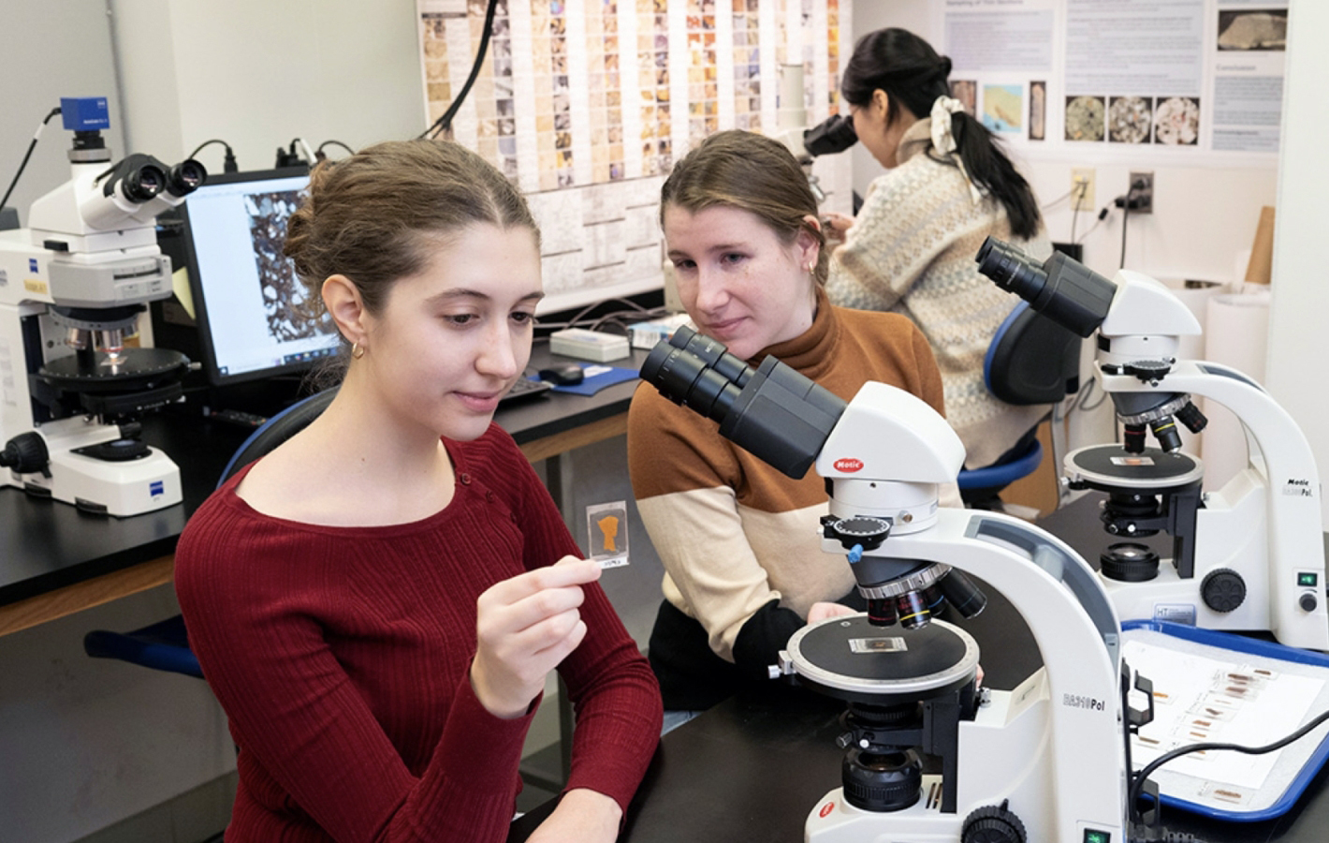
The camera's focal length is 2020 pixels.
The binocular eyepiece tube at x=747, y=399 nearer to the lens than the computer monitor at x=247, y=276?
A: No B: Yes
B
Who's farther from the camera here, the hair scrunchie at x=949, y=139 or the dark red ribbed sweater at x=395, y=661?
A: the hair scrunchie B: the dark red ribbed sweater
A
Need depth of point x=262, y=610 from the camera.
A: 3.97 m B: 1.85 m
B
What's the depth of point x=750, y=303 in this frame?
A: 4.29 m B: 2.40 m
B
